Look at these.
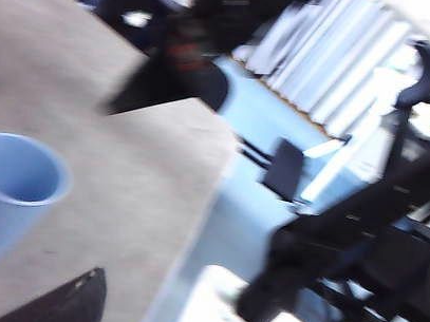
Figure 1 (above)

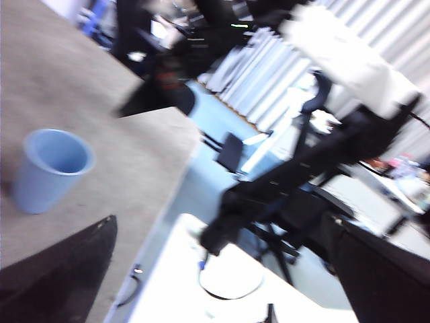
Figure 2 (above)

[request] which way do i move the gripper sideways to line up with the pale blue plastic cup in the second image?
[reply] left
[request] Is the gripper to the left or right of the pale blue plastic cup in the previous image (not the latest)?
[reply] right
